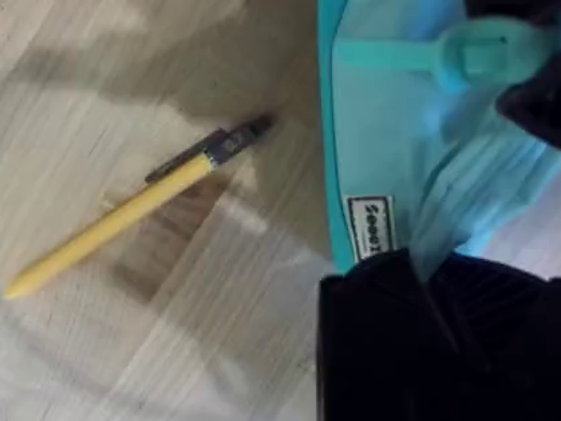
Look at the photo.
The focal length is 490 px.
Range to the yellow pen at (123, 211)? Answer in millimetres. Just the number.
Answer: 231
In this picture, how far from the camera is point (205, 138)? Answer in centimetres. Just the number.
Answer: 23.5
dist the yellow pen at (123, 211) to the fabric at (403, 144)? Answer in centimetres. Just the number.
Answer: 13.2
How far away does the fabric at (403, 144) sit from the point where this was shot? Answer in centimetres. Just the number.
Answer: 17.4
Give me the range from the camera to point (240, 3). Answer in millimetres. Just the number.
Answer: 228
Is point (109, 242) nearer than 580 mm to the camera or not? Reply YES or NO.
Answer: YES
